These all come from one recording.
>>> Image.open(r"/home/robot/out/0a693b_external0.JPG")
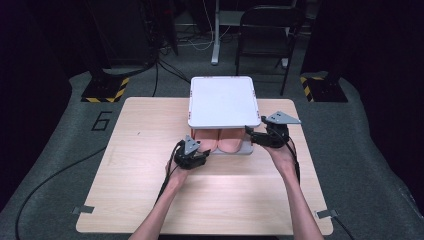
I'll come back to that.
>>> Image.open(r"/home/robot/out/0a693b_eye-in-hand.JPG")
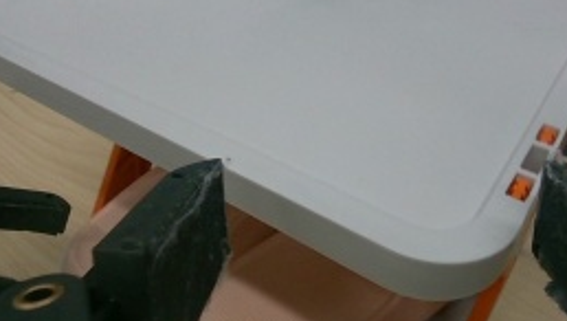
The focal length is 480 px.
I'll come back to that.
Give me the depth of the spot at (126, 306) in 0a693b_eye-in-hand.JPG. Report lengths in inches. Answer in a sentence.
The spot at (126, 306) in 0a693b_eye-in-hand.JPG has a depth from the camera of 2.7 in.

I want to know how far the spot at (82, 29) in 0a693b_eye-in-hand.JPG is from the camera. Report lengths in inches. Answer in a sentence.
The camera is separated from the spot at (82, 29) in 0a693b_eye-in-hand.JPG by 7.7 in.

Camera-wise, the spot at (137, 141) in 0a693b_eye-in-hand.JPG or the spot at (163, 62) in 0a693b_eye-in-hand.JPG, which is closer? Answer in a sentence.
Looking at the spot at (137, 141) in 0a693b_eye-in-hand.JPG and the spot at (163, 62) in 0a693b_eye-in-hand.JPG, what sits nearer the lens is the spot at (137, 141) in 0a693b_eye-in-hand.JPG.

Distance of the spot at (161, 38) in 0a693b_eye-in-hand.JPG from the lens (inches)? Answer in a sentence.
The spot at (161, 38) in 0a693b_eye-in-hand.JPG lies at roughly 7.4 in from the camera.

